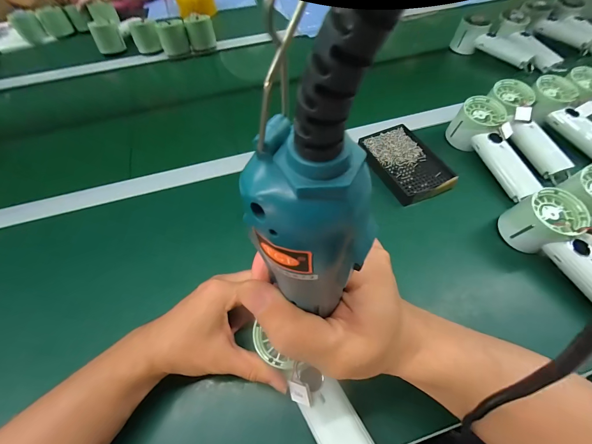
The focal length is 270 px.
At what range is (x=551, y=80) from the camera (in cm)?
46.9

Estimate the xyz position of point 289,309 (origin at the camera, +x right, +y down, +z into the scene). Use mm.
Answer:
(-3, 40, 125)

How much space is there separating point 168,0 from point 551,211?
1.216 metres

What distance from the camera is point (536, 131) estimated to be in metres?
0.432

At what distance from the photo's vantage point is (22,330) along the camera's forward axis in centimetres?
83.0

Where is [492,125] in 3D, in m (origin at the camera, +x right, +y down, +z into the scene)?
(0.299, -0.147, 0.419)

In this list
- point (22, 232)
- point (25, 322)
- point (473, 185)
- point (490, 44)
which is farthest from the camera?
point (25, 322)

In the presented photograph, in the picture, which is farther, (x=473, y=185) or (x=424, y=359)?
(x=473, y=185)

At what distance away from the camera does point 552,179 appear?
414 millimetres

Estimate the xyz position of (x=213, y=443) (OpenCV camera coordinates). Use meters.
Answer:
(-0.081, 0.218, 0.269)

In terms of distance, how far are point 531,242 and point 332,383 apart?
297 millimetres

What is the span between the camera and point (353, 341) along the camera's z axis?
0.136m

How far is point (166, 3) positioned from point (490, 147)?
1.092m

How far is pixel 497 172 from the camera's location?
0.415 meters

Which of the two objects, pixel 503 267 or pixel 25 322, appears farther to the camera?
pixel 25 322

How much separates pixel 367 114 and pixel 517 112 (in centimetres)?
44.3

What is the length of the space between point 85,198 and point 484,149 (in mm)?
694

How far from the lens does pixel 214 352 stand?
0.241m

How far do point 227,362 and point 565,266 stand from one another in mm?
391

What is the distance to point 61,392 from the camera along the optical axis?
0.232m

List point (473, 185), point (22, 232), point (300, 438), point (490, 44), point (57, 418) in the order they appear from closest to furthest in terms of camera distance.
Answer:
point (57, 418)
point (300, 438)
point (473, 185)
point (22, 232)
point (490, 44)

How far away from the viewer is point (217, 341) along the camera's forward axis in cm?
24.3

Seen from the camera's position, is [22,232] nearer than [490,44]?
Yes
